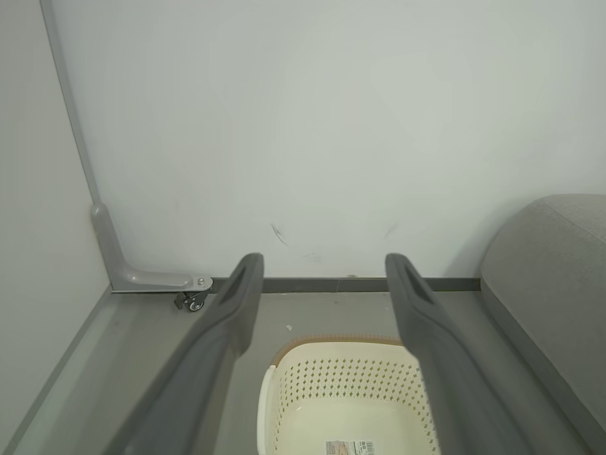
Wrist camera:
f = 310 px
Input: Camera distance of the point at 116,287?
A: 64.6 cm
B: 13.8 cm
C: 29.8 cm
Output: A: 64.6 cm
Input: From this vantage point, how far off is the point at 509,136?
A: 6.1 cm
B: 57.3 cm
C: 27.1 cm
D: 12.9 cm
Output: B: 57.3 cm
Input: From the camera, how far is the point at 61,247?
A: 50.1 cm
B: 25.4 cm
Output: A: 50.1 cm
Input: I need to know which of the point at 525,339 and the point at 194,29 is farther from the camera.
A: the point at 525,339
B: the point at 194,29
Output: A: the point at 525,339
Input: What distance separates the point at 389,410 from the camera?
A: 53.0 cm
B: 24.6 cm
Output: A: 53.0 cm
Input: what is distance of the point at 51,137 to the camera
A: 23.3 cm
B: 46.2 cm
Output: B: 46.2 cm
